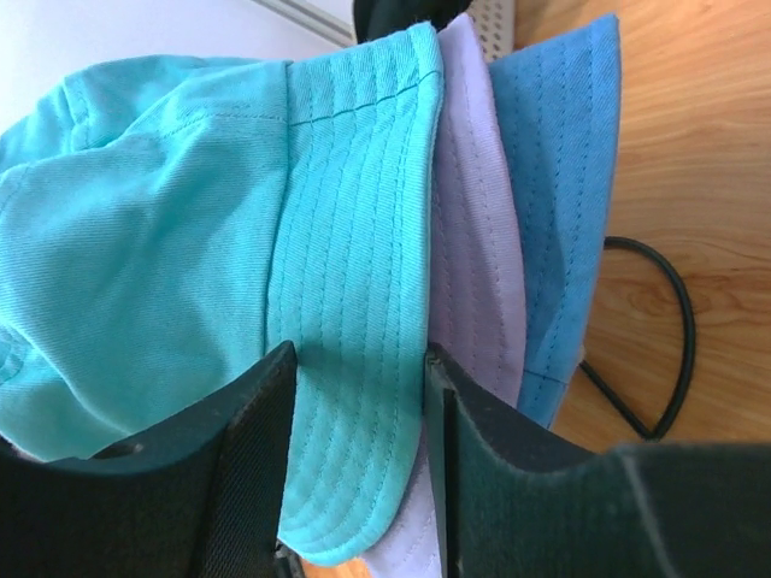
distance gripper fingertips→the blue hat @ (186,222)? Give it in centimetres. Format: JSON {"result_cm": 6.3}
